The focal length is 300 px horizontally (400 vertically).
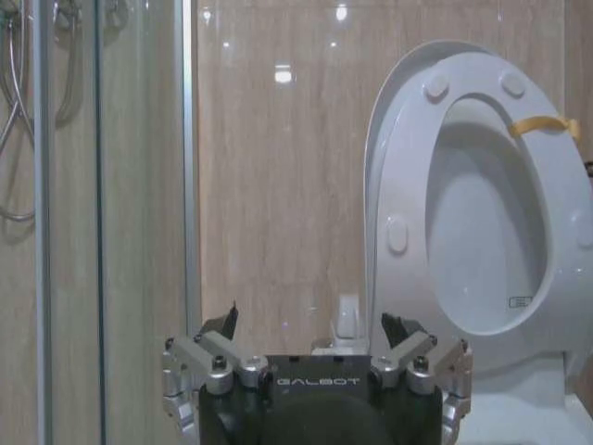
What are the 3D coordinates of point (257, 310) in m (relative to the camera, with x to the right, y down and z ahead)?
(-0.110, 0.169, 0.827)

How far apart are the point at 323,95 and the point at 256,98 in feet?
0.634

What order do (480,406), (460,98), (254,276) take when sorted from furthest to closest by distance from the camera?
(254,276) > (460,98) > (480,406)

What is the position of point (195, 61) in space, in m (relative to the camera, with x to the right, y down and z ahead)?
(-0.279, -0.344, 0.831)

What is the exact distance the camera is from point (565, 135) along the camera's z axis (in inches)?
21.51

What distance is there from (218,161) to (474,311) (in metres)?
0.671

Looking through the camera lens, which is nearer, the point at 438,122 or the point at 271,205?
the point at 438,122

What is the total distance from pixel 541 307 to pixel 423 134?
288 mm

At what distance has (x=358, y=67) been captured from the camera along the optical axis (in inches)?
34.28

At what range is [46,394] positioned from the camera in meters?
0.361

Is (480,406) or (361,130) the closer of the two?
(480,406)

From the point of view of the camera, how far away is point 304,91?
33.90 inches

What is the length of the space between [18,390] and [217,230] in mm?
580

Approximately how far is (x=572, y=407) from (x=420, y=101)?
0.452 meters

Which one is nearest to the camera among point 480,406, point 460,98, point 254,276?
point 480,406

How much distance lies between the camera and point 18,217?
795 millimetres

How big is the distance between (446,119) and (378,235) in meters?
0.250

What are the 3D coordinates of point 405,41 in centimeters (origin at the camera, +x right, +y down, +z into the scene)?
(31.9, -41.1, 87.9)

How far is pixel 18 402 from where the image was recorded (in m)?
0.773

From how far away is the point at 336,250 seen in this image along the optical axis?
852 millimetres

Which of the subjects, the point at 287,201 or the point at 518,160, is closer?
the point at 518,160

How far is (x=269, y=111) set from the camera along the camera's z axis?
0.854 m

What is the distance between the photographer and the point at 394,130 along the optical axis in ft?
1.839
